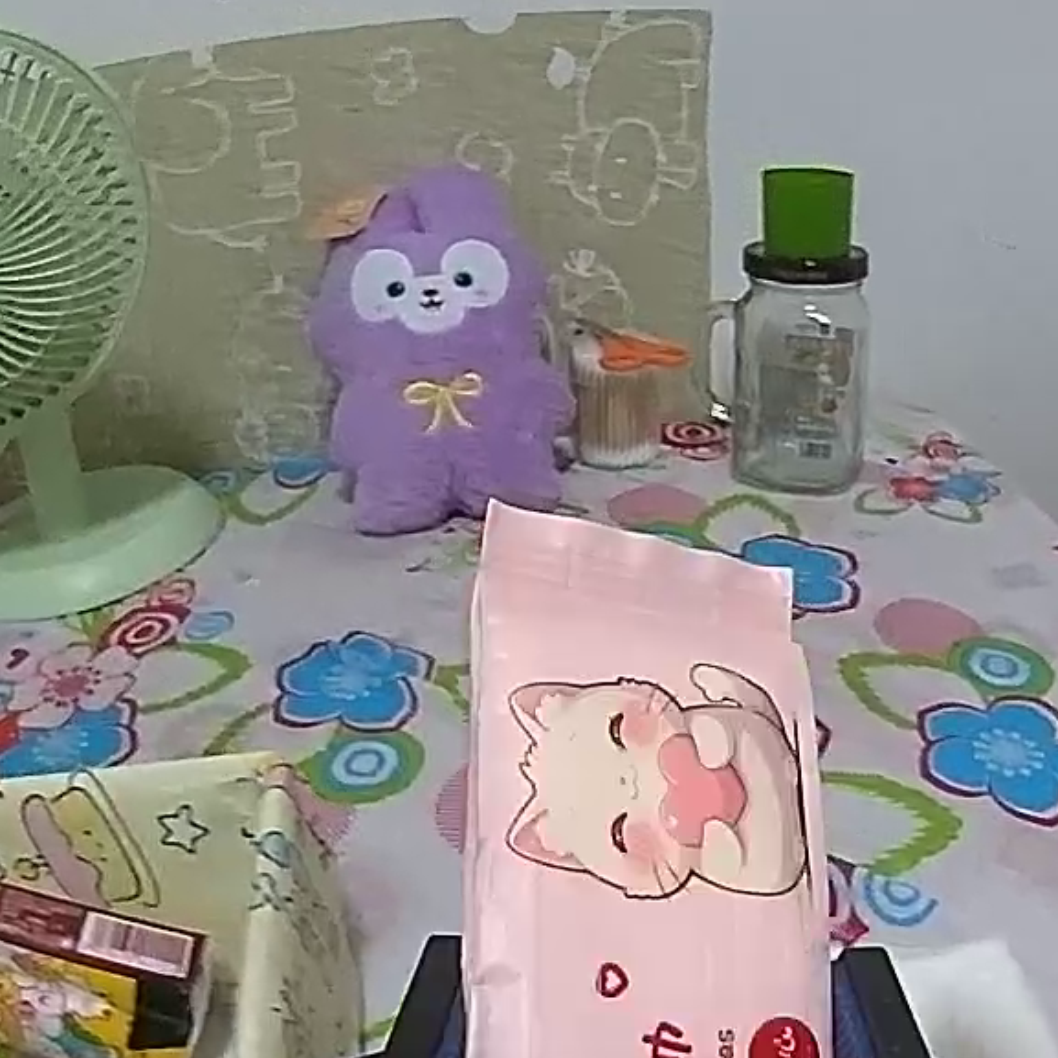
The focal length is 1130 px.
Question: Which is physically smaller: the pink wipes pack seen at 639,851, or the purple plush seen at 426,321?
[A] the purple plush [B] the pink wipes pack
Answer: B

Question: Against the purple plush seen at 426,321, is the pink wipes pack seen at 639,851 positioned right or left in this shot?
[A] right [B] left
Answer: A

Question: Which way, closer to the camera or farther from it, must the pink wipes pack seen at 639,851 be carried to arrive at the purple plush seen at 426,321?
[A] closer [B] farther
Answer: B

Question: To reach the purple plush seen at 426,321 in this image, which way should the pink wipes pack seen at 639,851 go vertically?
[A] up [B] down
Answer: A

